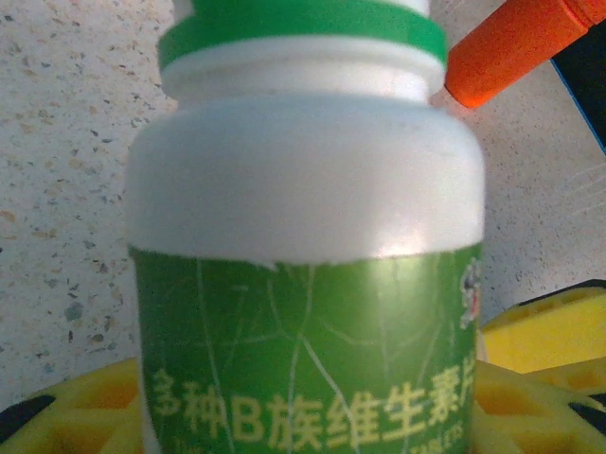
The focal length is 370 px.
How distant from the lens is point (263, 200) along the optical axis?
4.0cm

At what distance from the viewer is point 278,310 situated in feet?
0.135

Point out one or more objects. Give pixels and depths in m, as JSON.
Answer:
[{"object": "green-labelled bottle", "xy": [303, 189], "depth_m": 0.040}]

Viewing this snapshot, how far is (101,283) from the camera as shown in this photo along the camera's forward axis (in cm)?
10.9

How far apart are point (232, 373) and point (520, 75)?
12.61 inches

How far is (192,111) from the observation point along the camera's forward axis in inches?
1.78

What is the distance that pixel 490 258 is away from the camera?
0.236 meters

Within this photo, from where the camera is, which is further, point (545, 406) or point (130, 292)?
point (130, 292)

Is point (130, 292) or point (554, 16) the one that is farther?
point (554, 16)

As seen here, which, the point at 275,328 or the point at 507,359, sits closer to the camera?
the point at 275,328

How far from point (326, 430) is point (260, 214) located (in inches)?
1.04

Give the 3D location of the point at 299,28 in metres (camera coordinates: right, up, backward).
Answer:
(0.000, 0.023, -0.042)

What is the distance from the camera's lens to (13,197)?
0.105 m

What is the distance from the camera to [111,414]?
0.188 feet

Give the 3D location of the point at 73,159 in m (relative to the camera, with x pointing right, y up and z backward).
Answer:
(-0.075, 0.022, -0.119)

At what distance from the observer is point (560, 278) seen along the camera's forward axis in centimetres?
28.0

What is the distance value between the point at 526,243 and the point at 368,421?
278 mm
